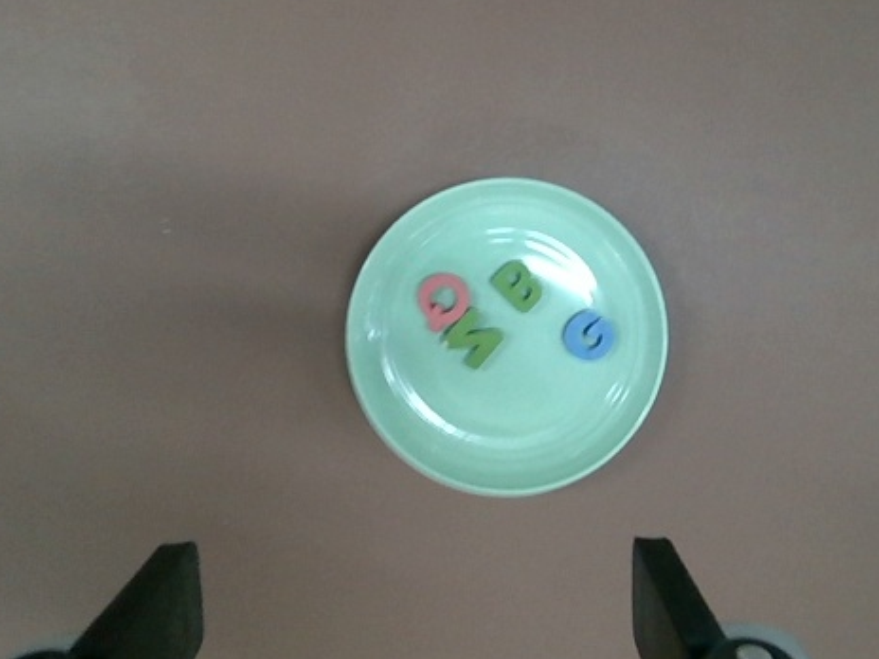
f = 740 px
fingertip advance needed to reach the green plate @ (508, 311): 12 in
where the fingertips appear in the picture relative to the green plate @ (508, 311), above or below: below
